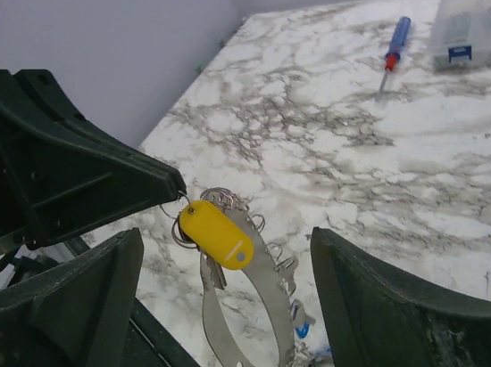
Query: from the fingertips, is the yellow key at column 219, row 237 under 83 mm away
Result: yep
